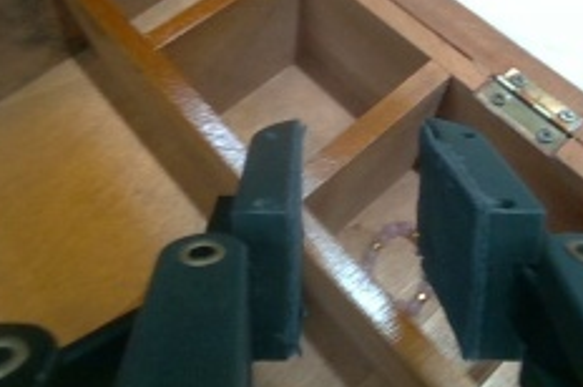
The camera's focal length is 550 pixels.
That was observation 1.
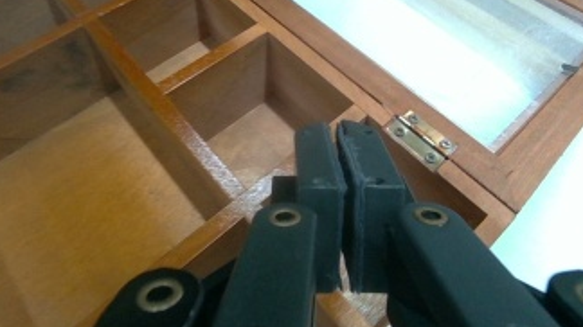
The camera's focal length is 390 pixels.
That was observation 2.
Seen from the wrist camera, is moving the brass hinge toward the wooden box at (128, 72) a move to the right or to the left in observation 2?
left
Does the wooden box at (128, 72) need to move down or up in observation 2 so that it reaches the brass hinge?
down
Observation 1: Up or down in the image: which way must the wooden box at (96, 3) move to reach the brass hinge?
down
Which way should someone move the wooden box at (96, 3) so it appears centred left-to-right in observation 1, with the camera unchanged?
right
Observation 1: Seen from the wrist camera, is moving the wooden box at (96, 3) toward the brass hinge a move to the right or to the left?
right
